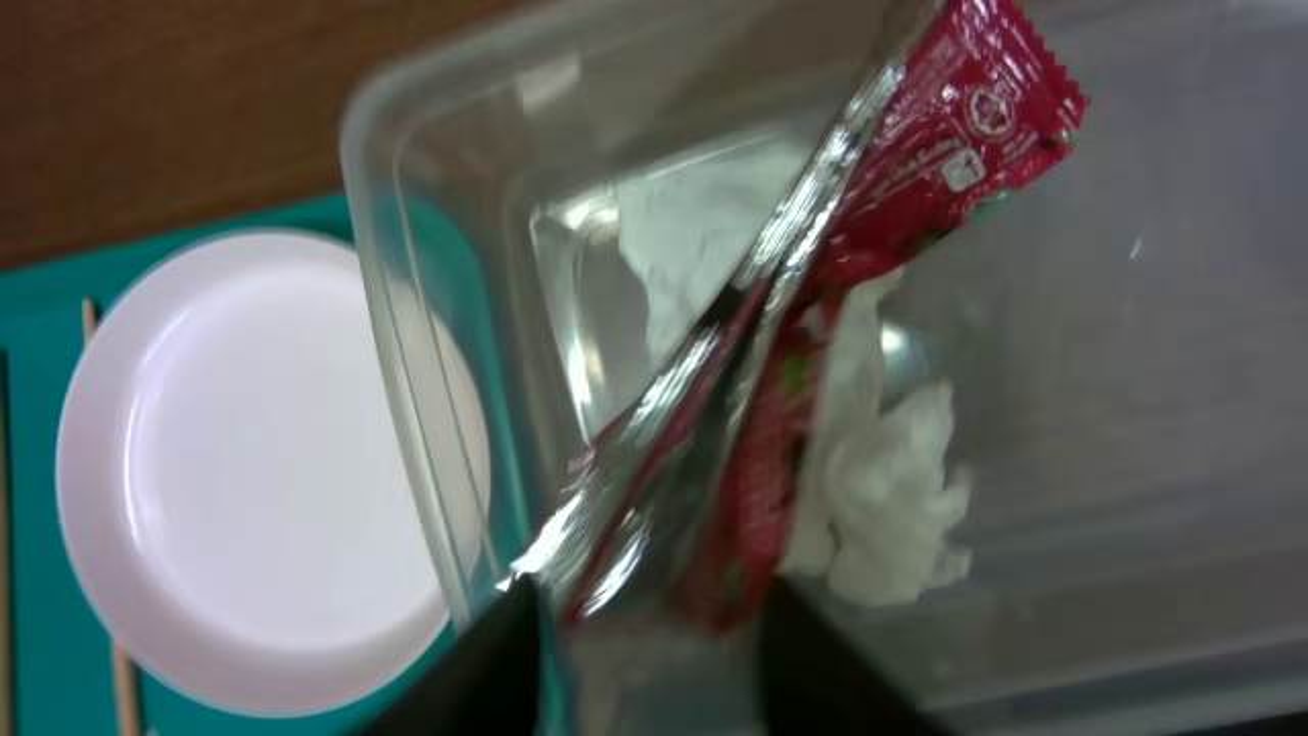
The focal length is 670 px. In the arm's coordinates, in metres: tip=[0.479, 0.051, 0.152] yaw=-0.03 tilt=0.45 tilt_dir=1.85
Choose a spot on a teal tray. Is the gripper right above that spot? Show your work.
Teal tray: pixel (62, 640)
Spot straight below the gripper: (709, 459)
Gap right in the image ≈ -0.285 m
Gap up in the image ≈ -0.090 m
Image right, in the arm's axes = (cos(yaw), sin(yaw)) = (cos(-0.03), sin(-0.03)) = (1.000, -0.030)
Image up, in the arm's axes = (-sin(yaw), cos(yaw)) = (0.030, 1.000)
Move = gap right · image right + gap up · image up = -0.285 · (1.000, -0.030) + (-0.090) · (0.030, 1.000) = (-0.288, -0.081) m
New position = tip + move = (0.479, 0.051) + (-0.288, -0.081) = (0.191, -0.030) m
Distance to move = √((-0.288)² + (-0.081)²) = 0.299 m
Lined up (within 0.02 m)? 0.299 ≥ 0.02, so no
